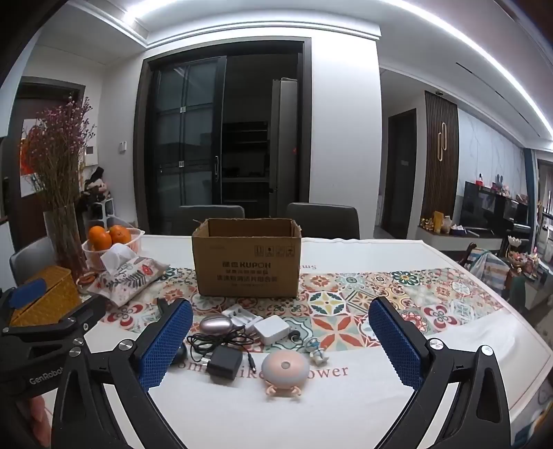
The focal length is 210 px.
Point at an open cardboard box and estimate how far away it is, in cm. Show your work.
Location: (246, 259)
Endpoints: (193, 258), (300, 258)
Span in pixels = 300 - 193 = 107 px
Physical span: about 22.7 cm
Depth = focal length * physical span / span in pixels = 210 * 22.7 / 107 = 44.6 cm
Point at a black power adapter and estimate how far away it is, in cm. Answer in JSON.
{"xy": [225, 364], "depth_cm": 26.3}
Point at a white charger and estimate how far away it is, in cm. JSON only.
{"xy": [273, 328], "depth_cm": 35.3}
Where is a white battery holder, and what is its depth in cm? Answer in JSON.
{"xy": [242, 316], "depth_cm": 40.3}
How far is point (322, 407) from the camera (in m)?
0.220
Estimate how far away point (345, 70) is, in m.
1.266
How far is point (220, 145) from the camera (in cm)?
158.6
